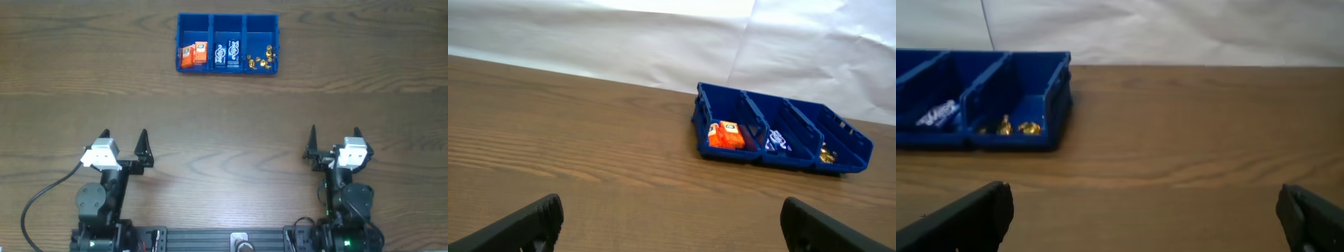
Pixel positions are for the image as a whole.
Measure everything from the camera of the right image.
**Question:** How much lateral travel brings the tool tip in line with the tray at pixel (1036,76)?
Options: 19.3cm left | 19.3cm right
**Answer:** 19.3cm left

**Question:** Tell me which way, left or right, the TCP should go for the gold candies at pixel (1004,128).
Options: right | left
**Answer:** left

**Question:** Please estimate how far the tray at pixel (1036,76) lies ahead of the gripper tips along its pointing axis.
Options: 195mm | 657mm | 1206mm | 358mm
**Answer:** 358mm

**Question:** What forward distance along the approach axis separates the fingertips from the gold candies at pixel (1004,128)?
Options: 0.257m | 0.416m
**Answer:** 0.257m

